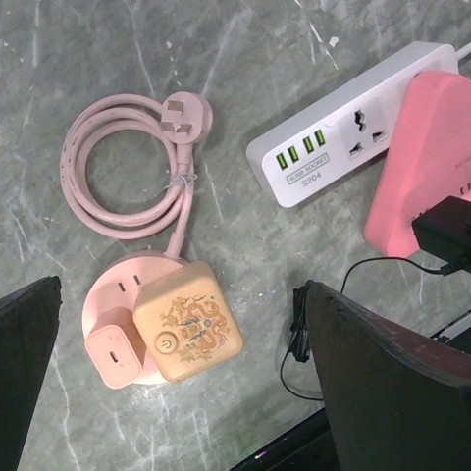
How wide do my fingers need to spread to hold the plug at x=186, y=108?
roughly 3.6 cm
